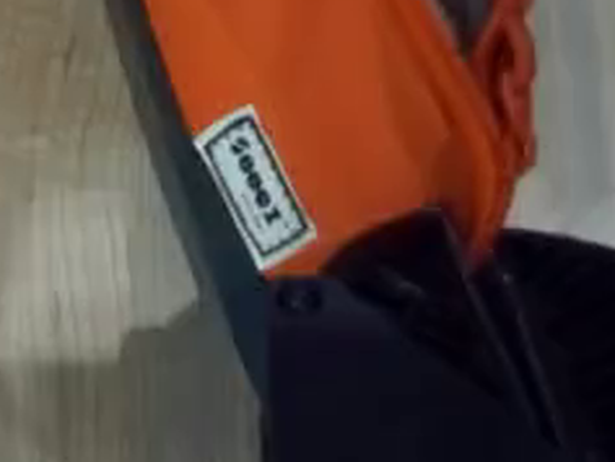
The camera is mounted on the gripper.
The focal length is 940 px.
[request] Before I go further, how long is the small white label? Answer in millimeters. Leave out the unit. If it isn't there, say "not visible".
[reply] 35
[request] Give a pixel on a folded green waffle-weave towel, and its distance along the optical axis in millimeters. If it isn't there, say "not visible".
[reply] not visible
